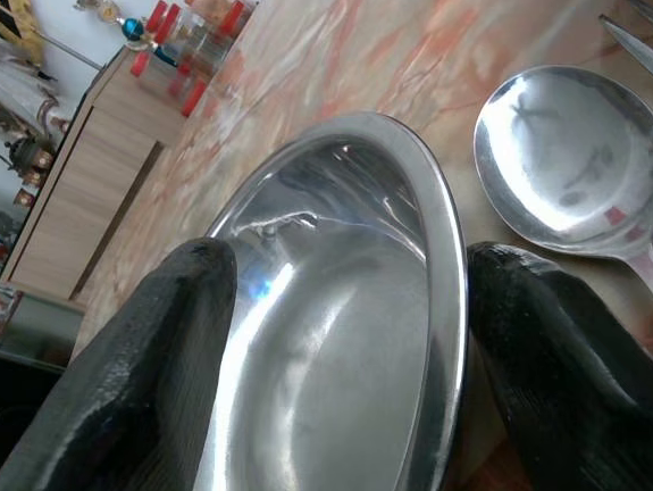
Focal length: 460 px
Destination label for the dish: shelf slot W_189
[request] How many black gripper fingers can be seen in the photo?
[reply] Two gripper fingers
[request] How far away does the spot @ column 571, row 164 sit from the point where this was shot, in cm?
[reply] 10.7 cm.
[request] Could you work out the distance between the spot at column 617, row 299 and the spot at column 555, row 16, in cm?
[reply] That's roughly 10.6 cm.
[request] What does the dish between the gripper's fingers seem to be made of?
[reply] It seems to be made of shiny metal, such as stainless steel.
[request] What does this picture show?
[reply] Two black gripper fingers are on either side of a shiny metal dish on a marbled countertop, with a round metal utensil to the right and jars with red lids in the background.
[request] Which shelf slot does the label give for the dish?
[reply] The label gives shelf slot W_189.
